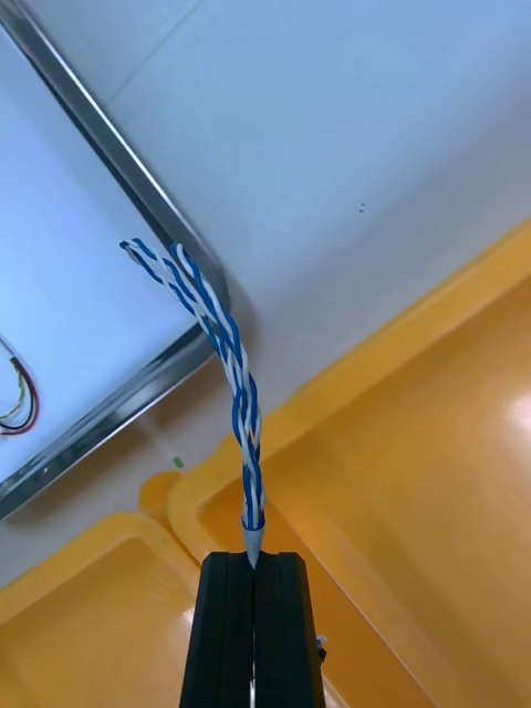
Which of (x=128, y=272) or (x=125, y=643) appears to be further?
(x=125, y=643)

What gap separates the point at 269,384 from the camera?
26.3 centimetres

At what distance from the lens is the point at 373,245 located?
23.7cm

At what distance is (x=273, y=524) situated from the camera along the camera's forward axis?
26.6 cm

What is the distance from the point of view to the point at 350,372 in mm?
185

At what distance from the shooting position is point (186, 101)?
241 millimetres

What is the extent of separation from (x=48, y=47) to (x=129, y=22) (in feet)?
0.167

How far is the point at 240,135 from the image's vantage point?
0.239 meters

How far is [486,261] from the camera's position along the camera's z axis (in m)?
0.167

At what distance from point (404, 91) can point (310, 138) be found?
0.168ft

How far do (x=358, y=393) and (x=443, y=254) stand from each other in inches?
3.90

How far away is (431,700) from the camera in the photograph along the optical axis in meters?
0.279

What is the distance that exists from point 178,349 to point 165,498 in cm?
9.6

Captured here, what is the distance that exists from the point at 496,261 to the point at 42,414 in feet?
0.919

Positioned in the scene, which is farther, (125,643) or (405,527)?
(125,643)

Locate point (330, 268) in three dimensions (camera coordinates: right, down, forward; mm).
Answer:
(41, -48, 243)

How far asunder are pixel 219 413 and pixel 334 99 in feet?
0.616

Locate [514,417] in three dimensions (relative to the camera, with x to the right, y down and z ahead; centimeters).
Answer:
(14.2, 3.5, 23.8)

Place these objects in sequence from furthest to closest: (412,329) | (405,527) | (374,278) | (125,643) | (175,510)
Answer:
(125,643), (405,527), (374,278), (175,510), (412,329)

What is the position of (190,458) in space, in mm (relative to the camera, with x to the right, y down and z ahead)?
(-42, 68, 283)

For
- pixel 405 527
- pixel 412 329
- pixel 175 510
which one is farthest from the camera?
pixel 405 527

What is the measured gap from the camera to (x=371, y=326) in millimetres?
245
